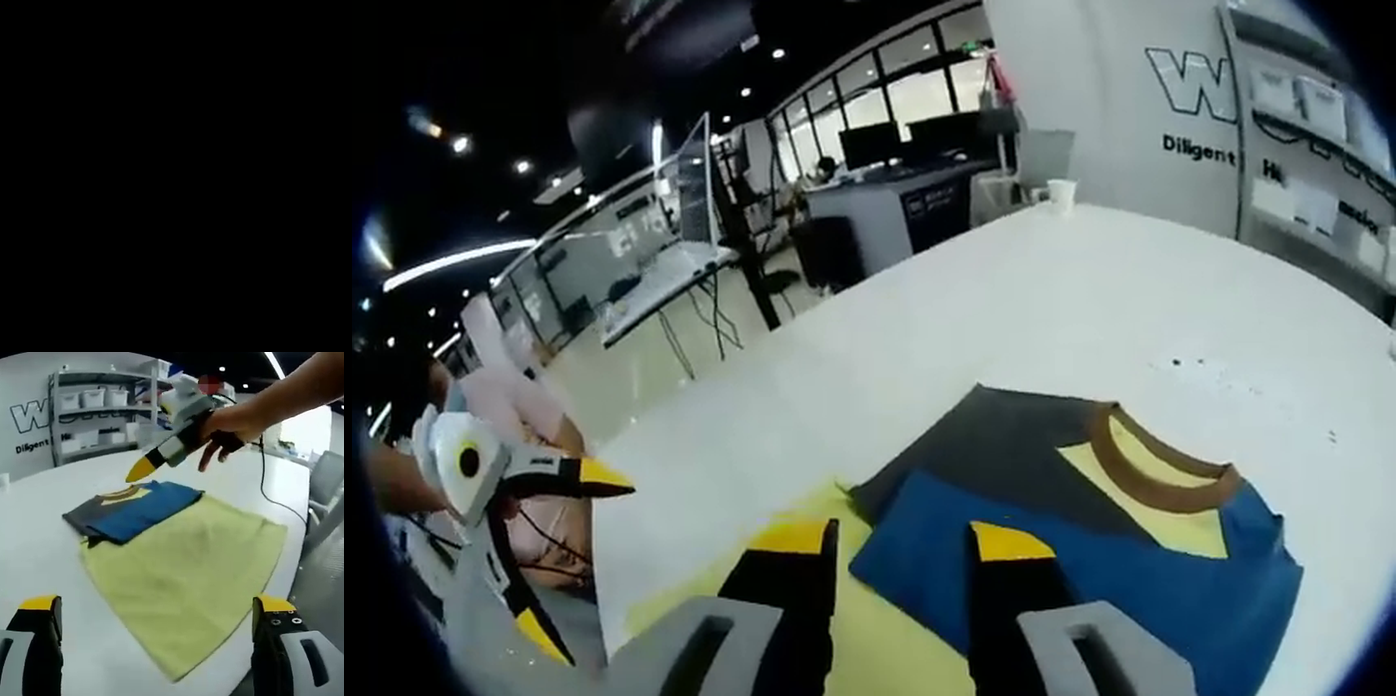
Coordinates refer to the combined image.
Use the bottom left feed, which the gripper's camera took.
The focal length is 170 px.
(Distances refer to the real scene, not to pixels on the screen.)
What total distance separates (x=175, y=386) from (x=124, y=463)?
66.3 centimetres

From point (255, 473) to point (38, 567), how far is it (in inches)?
35.10

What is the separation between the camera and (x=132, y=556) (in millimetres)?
256

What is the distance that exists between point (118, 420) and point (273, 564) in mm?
3146

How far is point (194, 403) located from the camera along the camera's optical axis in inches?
8.39

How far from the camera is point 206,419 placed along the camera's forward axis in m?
0.23

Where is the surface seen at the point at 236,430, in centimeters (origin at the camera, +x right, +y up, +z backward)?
(10.3, 14.4, -22.8)

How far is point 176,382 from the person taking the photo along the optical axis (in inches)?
7.78

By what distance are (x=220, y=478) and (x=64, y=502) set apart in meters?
0.54

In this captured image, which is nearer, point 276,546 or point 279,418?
point 279,418

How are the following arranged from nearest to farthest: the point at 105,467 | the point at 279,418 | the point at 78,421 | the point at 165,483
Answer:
the point at 279,418, the point at 165,483, the point at 105,467, the point at 78,421

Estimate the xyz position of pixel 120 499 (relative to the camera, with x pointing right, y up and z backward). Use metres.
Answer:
(-0.131, 0.063, -0.428)

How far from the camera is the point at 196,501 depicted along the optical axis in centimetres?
43.4

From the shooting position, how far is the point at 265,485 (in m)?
0.61

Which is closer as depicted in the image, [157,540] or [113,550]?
[113,550]

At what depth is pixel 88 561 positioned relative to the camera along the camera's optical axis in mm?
236

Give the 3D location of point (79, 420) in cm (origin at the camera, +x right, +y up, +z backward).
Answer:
(-138.8, 160.2, -203.7)

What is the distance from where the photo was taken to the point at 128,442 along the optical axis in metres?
2.28

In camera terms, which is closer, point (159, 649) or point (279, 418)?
point (159, 649)

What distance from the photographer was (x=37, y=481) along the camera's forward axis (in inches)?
24.47

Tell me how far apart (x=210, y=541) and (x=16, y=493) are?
29.69 inches

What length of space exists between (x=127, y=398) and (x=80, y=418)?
96.6 cm

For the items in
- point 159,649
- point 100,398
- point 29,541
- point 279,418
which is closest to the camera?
point 159,649
